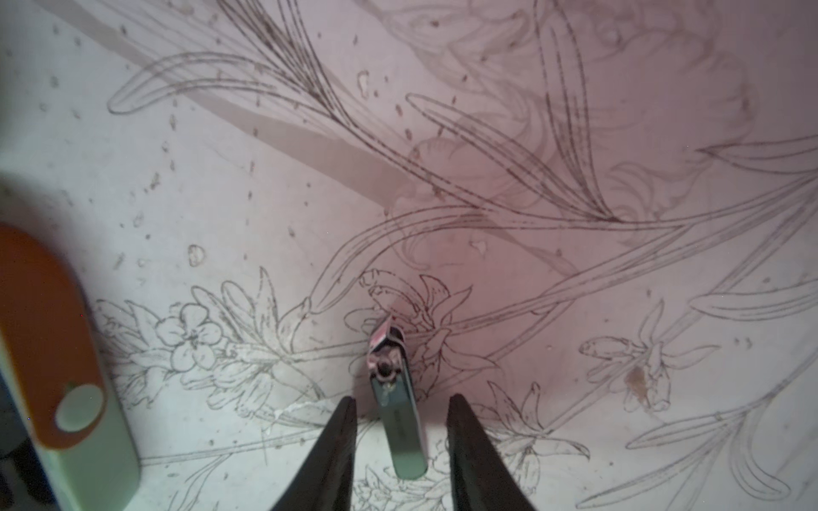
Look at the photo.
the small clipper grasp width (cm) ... 1.2
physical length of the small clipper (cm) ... 5.3
